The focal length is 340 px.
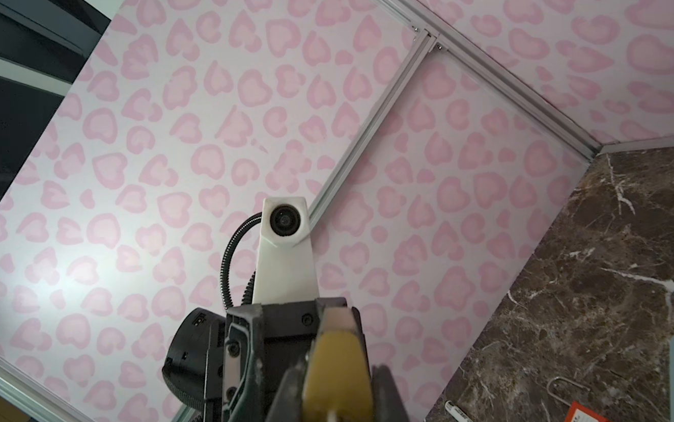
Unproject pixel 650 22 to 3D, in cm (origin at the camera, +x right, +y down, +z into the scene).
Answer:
(38.5, -21.8, 41.3)

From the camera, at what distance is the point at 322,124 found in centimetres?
70.2

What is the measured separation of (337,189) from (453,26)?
376mm

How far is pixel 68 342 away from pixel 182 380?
2.034ft

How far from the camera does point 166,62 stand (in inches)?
26.87

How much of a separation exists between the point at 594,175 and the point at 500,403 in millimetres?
414

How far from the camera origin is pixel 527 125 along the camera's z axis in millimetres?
713

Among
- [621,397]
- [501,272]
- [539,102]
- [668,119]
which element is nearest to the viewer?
[621,397]

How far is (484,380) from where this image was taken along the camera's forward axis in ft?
1.953

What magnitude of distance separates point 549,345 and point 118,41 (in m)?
0.925

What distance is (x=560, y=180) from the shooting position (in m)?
0.723

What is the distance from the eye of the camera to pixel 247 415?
0.175 meters

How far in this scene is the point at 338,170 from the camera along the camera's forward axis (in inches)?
26.67

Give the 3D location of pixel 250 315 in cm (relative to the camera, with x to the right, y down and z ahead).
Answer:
(-4.5, 5.0, 18.0)

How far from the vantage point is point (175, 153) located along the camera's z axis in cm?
69.8

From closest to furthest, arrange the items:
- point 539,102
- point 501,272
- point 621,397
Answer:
1. point 621,397
2. point 539,102
3. point 501,272

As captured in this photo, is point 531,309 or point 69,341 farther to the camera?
point 69,341

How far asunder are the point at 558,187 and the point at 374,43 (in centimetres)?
47.8

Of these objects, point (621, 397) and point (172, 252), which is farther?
point (172, 252)

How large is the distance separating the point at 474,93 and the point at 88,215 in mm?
833

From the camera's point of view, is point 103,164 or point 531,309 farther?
point 103,164

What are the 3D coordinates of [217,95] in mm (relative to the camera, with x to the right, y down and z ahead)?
(-248, -224, 692)

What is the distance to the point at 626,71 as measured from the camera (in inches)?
19.53
